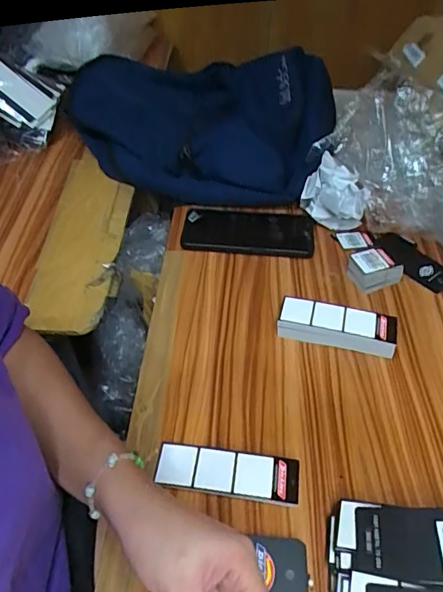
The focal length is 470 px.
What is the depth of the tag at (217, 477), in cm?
39.8
